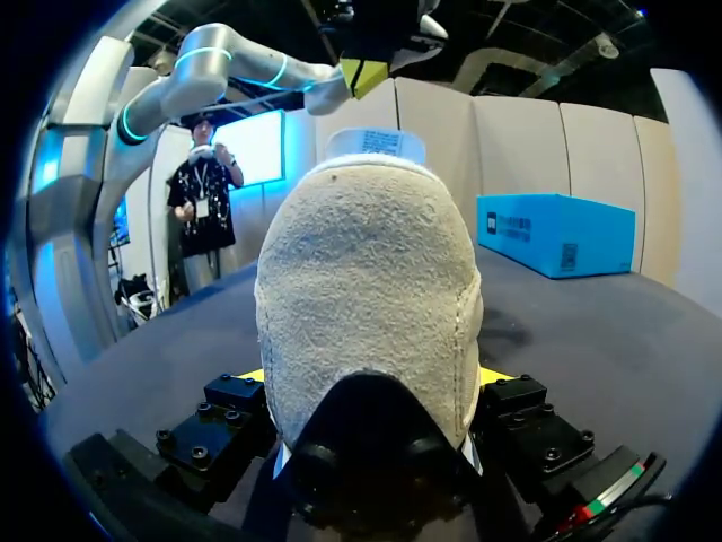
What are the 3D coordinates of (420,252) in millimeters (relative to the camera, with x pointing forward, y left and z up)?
(64, -12, 7)

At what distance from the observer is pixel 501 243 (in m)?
0.50

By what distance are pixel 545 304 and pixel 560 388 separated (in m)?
0.15

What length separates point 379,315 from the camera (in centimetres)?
6.1

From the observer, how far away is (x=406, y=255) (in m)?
0.06

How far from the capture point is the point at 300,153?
1.74 meters

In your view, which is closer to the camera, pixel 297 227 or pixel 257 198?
pixel 297 227

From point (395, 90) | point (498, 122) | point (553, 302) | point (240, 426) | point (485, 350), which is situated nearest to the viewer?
point (240, 426)

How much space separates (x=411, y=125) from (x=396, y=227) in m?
1.73

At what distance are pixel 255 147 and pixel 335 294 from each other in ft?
7.07

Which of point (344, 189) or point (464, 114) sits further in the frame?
point (464, 114)

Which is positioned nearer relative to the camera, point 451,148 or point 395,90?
point 395,90

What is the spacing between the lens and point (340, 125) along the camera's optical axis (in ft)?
5.21

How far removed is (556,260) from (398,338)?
38.5cm

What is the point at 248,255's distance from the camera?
193.0 centimetres

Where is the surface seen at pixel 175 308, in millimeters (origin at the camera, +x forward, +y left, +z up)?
(277, 322, -50)

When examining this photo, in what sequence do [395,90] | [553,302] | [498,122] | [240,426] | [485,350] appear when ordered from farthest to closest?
[498,122]
[395,90]
[553,302]
[485,350]
[240,426]

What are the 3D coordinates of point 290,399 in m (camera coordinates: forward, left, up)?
(0.061, 0.026, -0.036)

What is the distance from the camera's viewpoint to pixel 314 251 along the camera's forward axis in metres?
0.06

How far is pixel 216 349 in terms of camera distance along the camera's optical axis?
18.5cm

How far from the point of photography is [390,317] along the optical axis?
6.2 centimetres

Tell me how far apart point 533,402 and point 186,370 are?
0.793 feet

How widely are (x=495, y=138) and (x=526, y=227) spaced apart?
1686 millimetres
